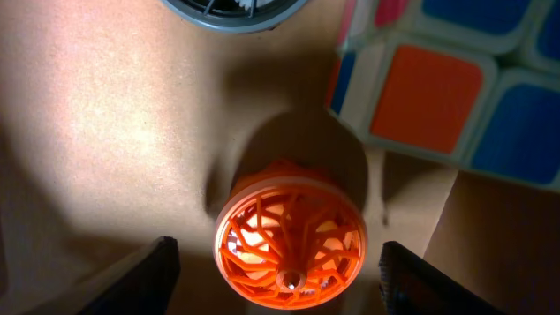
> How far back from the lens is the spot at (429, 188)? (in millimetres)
Approx. 116 millimetres.
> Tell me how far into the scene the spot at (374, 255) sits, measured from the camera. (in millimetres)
Approx. 126 millimetres.
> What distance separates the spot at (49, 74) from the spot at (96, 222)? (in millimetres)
Approx. 60 millimetres.
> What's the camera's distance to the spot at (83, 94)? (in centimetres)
Approx. 10.2 centimetres.
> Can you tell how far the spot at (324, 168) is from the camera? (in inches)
Approx. 4.3 inches.
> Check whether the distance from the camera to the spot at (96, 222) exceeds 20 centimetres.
No.
